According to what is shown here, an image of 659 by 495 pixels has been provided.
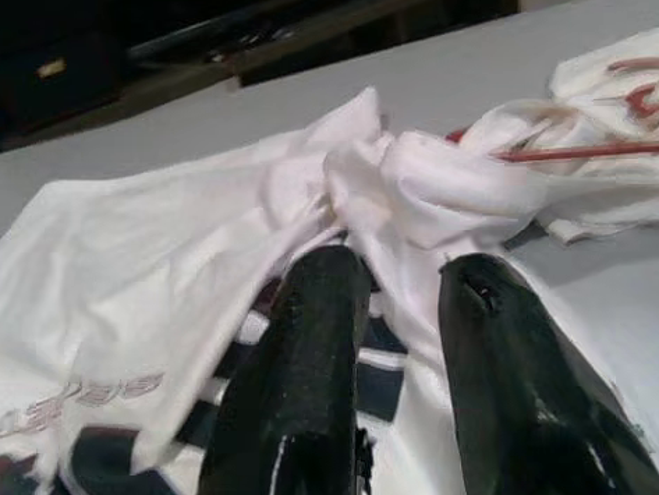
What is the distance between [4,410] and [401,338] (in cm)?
20.4

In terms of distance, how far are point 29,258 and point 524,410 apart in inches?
18.64

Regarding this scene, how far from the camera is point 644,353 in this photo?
22.9 cm

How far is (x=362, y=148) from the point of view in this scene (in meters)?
0.353

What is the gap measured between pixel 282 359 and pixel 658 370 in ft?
0.676

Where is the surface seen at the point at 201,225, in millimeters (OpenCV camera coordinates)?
(-94, -17, 425)

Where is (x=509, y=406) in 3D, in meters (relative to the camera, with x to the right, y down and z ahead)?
(0.020, 0.018, 0.064)

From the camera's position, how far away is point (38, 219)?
521 mm

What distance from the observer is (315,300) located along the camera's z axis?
0.080 metres

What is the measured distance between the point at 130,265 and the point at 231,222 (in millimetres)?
81

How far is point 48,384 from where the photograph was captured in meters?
0.305

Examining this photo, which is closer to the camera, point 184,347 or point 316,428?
point 316,428

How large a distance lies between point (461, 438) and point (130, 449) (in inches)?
7.84

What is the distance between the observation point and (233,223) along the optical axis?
0.391m

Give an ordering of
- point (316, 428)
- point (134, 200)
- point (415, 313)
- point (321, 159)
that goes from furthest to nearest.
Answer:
point (134, 200) > point (321, 159) > point (415, 313) > point (316, 428)

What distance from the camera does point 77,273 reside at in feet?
1.368

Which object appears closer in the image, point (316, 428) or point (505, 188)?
point (316, 428)

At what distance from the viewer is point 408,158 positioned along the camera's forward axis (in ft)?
0.958

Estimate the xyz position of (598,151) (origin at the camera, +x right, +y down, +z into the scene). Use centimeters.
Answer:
(13.5, -4.8, 27.9)

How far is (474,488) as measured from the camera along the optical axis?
0.243 ft

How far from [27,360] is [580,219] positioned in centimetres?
31.6

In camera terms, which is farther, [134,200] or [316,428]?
[134,200]

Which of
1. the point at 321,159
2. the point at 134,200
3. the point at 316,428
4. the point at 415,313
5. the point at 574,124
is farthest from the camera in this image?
the point at 134,200
